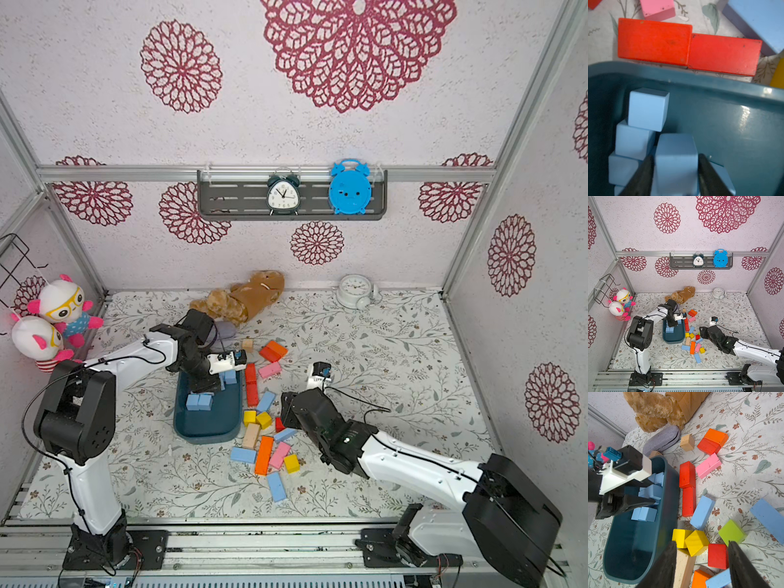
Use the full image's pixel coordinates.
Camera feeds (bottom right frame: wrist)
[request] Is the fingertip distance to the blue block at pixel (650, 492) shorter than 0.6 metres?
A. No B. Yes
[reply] B. Yes
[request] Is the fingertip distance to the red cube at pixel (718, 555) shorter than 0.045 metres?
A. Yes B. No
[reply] B. No
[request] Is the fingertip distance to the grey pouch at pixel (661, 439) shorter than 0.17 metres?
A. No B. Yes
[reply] A. No
